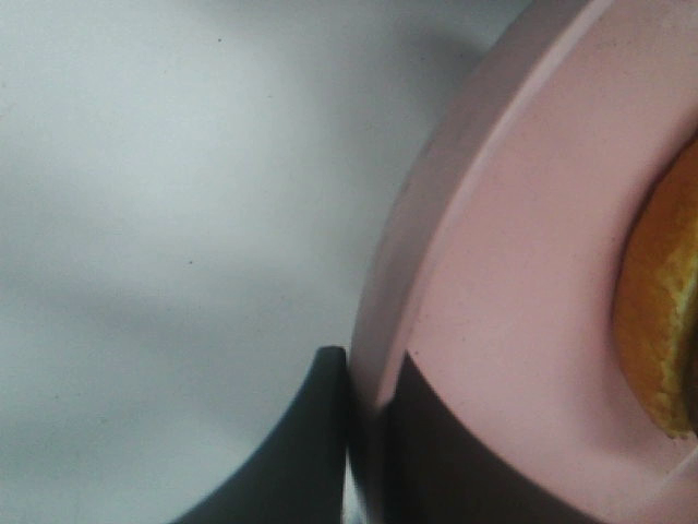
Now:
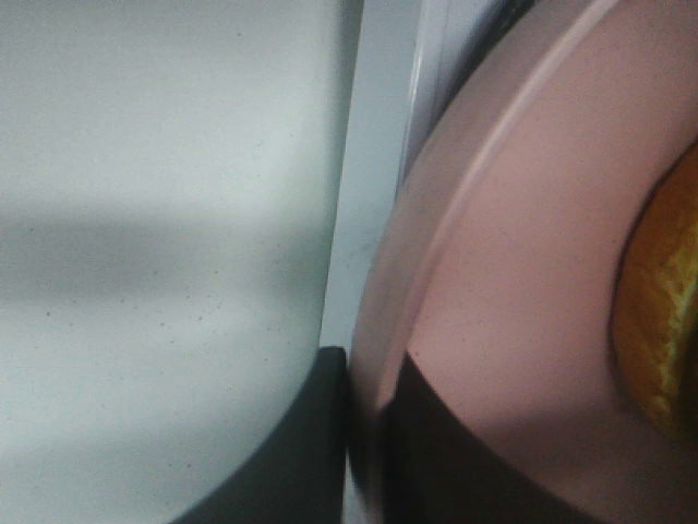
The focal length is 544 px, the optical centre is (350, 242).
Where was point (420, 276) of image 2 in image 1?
moved
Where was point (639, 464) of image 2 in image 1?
out of view
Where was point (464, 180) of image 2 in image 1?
moved
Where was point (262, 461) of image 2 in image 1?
on the gripper
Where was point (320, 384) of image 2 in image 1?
on the gripper
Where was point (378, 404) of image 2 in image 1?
on the gripper
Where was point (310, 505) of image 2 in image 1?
on the gripper
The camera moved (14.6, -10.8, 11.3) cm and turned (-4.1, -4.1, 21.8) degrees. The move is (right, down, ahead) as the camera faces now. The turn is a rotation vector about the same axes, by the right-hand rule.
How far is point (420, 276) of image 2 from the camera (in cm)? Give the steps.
In image 1: it moved, so can't triangulate
Depth ~ 8.3 cm
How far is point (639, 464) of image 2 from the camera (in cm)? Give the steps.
In image 1: out of view, so can't triangulate
Depth ~ 15.7 cm
